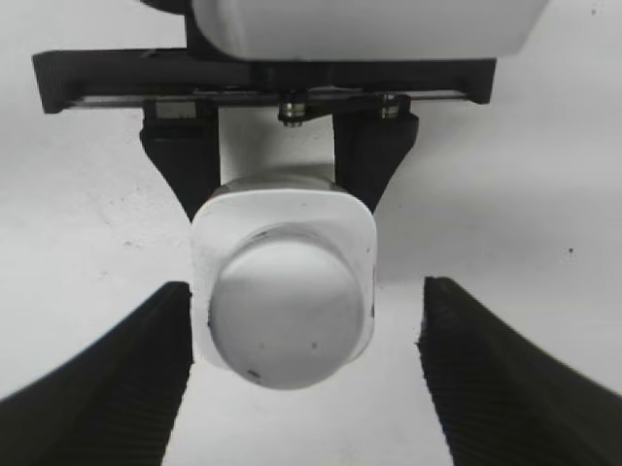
Checking: how far is point <514, 401> from my camera right now? [cm] A rough figure will do. Answer in JSON. Answer: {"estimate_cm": 7}
Point <456, 337> to point <63, 447>, how far? [cm] A rough figure will do. Answer in JSON. Answer: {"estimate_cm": 7}
In terms of distance to the camera, which is greater: point <254, 104> or point <63, 447>? Answer in JSON. Answer: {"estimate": "point <254, 104>"}
Does point <440, 152> lie farther from the camera than point <456, 337>? Answer in JSON. Answer: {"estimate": true}
what is distance of point <513, 394> to the camera
[cm] A rough figure will do. Answer in JSON. Answer: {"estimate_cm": 7}
